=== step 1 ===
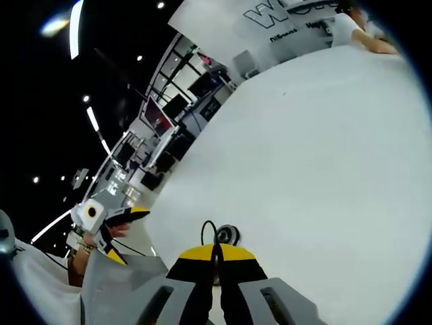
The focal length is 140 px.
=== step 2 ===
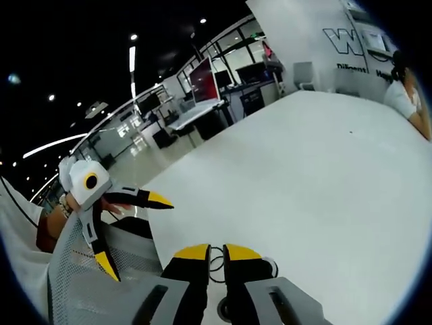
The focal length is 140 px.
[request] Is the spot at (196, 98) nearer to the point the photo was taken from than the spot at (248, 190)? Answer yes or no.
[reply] No.
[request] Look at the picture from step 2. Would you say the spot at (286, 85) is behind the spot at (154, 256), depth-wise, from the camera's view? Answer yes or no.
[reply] Yes.
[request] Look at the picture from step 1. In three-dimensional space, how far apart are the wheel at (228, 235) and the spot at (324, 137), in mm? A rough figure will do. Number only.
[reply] 227
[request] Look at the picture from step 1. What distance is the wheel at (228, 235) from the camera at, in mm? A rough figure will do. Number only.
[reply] 196
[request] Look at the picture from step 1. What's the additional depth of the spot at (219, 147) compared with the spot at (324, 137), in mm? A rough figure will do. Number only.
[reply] 271
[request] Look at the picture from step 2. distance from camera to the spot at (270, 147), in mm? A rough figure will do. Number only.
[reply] 375
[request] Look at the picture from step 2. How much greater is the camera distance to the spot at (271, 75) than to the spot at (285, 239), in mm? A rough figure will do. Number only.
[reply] 1665
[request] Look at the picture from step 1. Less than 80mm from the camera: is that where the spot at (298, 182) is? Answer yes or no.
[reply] No.
